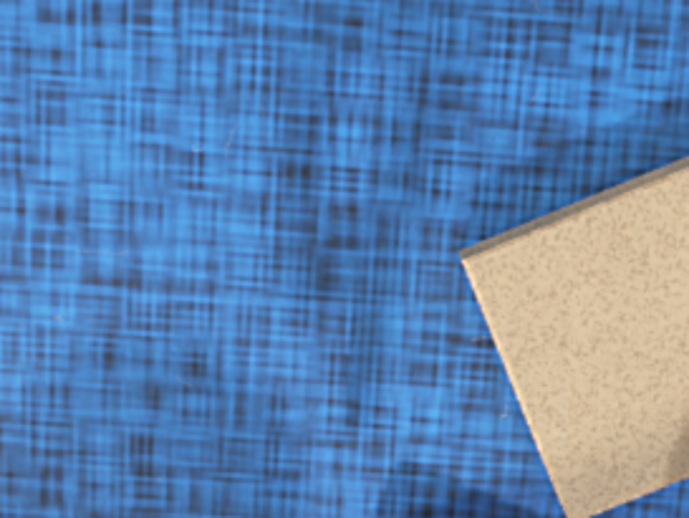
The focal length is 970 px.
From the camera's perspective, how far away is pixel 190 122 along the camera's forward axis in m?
0.220

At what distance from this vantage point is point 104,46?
0.720 feet

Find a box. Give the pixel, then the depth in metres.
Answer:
(687,317), 0.193 metres

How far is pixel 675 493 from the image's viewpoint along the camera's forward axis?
219mm

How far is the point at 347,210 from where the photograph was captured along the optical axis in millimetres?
219

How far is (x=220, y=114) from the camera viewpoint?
8.62 inches

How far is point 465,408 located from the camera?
221 millimetres

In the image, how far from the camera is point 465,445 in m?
0.222
